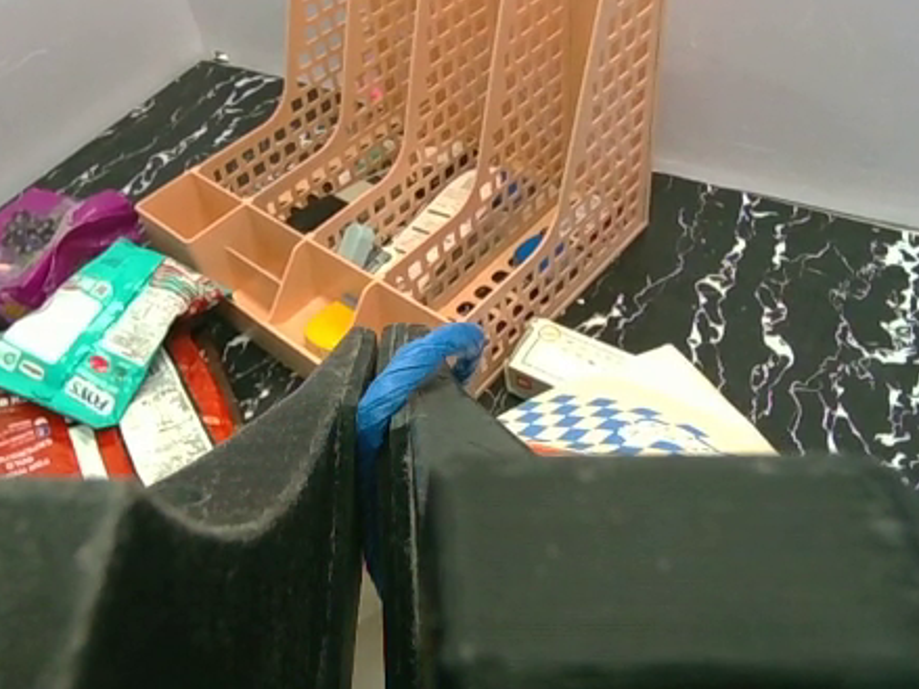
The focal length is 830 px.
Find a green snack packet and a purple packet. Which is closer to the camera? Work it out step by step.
Green snack packet: at (78, 354), depth ~ 61.3 cm
Purple packet: at (17, 258), depth ~ 71.2 cm
Depths: 61.3 < 71.2
Closer: green snack packet
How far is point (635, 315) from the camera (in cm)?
67.7
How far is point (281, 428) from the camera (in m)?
0.10
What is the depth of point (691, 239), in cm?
73.4
